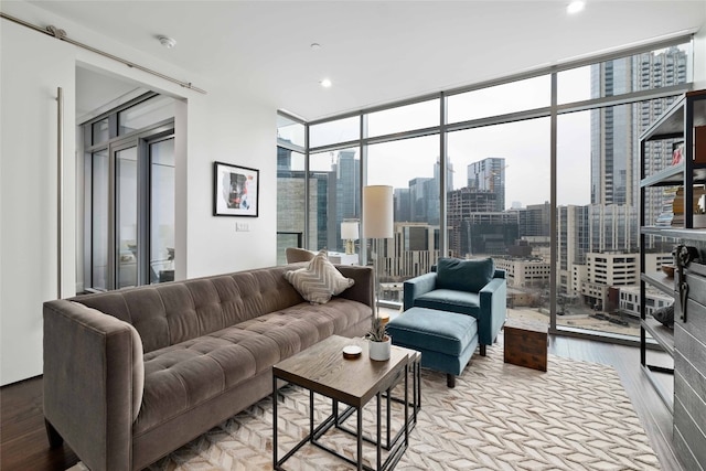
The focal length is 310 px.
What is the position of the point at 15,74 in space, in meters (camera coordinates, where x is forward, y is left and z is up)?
(2.29, 2.48, 1.18)

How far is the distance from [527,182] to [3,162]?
4.66m

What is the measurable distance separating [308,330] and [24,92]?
2769mm

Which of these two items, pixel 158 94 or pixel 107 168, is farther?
pixel 107 168

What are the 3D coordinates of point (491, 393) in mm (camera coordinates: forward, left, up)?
(2133, -948, -1080)

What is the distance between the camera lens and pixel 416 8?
2.41 metres

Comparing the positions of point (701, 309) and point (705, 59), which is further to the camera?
point (705, 59)

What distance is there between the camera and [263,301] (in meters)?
2.55

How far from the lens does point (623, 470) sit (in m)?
1.46

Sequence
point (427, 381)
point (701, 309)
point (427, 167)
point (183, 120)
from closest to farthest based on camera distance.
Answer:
1. point (701, 309)
2. point (427, 381)
3. point (183, 120)
4. point (427, 167)

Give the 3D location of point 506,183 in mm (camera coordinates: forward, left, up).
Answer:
(3641, -1799, 606)

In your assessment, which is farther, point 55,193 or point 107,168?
point 107,168

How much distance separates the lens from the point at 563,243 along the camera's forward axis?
131 inches

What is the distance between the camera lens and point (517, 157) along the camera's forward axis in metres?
3.58

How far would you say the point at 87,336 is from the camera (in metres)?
1.28

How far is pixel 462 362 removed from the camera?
220cm

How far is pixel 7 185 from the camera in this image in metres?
2.26

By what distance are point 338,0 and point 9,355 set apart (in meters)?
3.56

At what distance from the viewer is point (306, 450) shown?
1578 mm

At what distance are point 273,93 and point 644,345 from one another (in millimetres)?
4557

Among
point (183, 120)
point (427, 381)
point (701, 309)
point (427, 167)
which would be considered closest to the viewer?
point (701, 309)

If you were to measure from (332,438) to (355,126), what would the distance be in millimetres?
4112

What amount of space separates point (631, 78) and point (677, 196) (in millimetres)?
1688
